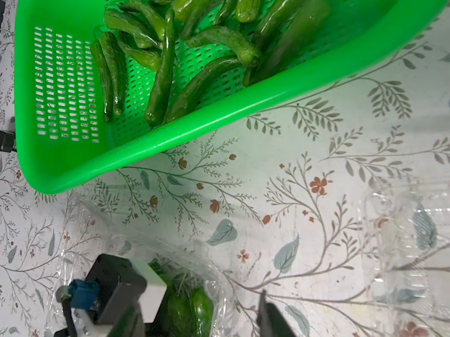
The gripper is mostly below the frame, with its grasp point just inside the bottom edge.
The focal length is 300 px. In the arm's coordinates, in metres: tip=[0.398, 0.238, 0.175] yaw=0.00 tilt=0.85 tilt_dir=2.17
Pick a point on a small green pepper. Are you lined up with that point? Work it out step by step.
Small green pepper: at (159, 96)
Going straight down, the gripper lands at: (321, 260)
Offset right in the picture ~ -0.142 m
Offset up in the picture ~ 0.143 m
Picture right, in the arm's axes = (cos(yaw), sin(yaw)) = (cos(0.00), sin(0.00)) = (1.000, 0.000)
Picture up, in the arm's axes = (-sin(yaw), cos(yaw)) = (0.000, 1.000)
Move = offset right * picture right + offset up * picture up = -0.142 * (1.000, 0.000) + 0.143 * (0.000, 1.000) = (-0.142, 0.143) m
New position = tip + move = (0.398, 0.238) + (-0.142, 0.143) = (0.256, 0.381) m
Length of the move = sqrt((-0.142)**2 + 0.143**2) = 0.202 m
Lined up (within 0.02 m)? 0.202 >= 0.02, so no
